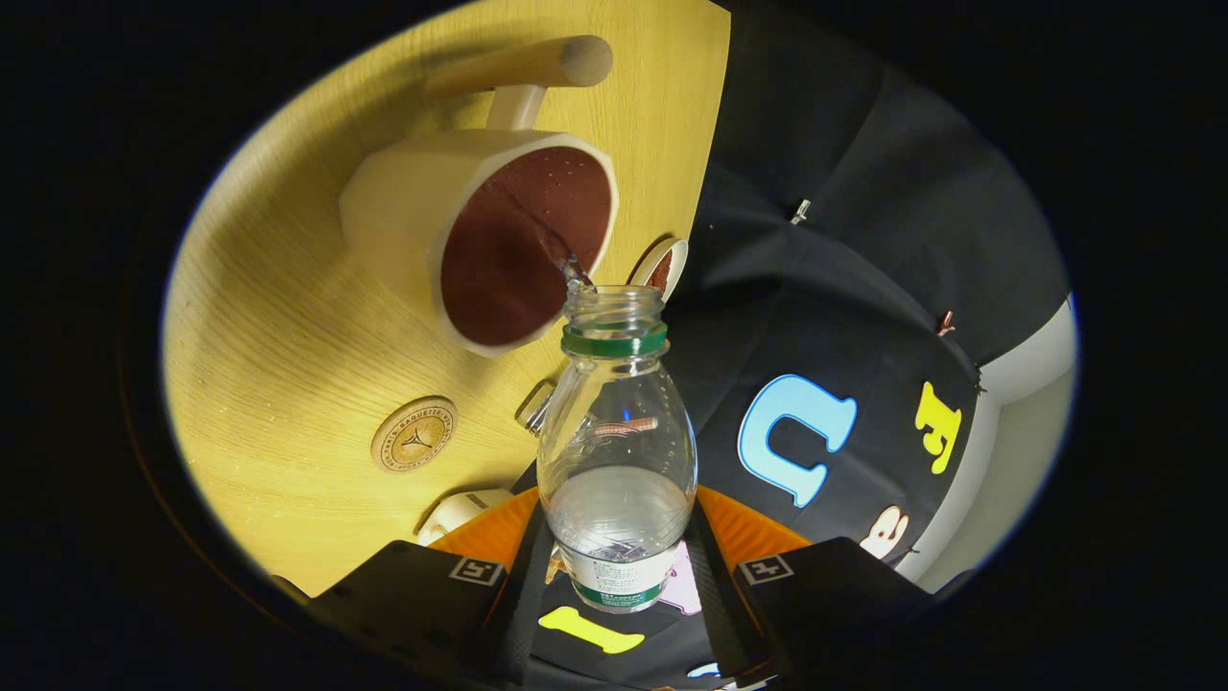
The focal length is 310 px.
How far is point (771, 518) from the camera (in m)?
0.59
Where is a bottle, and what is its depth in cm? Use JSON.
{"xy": [616, 449], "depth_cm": 9.4}
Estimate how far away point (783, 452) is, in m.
0.65
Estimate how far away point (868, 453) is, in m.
0.64
